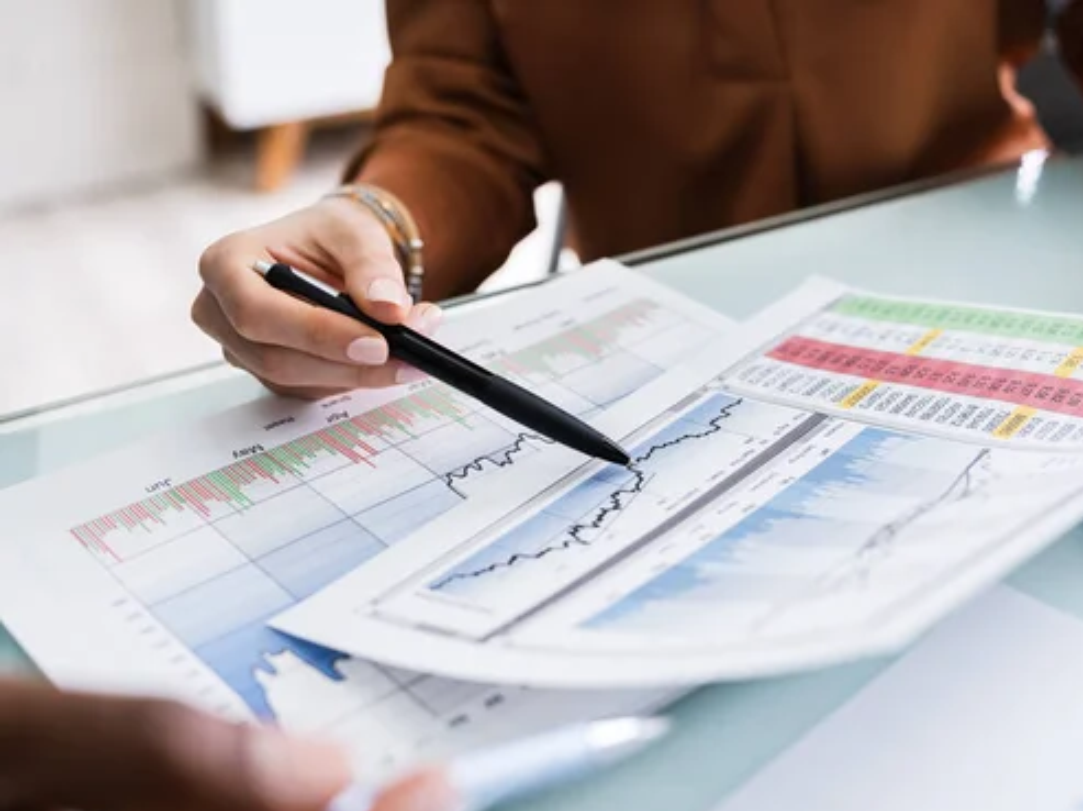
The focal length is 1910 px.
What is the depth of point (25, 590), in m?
0.53
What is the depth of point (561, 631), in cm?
49.2
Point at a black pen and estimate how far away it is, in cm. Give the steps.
Position in the image: (455, 368)
Edge pixels: (258, 262), (627, 460)
Apparent span = √((627 - 258)² + (460 - 262)²) = 419 px
Actual span ≈ 12.7 cm
Distance from the camera = focal length × actual span / apparent span = 1910 × 12.7 / 419 = 57.9 cm
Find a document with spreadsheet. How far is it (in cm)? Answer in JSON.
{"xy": [794, 500], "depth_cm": 53.5}
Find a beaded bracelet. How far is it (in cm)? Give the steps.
Position in the image: (392, 227)
Edge pixels: (361, 183), (420, 300)
Apparent span = √((420 - 361)² + (300 - 183)²) = 131 px
Actual span ≈ 4.7 cm
Distance from the camera = focal length × actual span / apparent span = 1910 × 4.7 / 131 = 68.5 cm
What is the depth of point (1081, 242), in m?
0.74
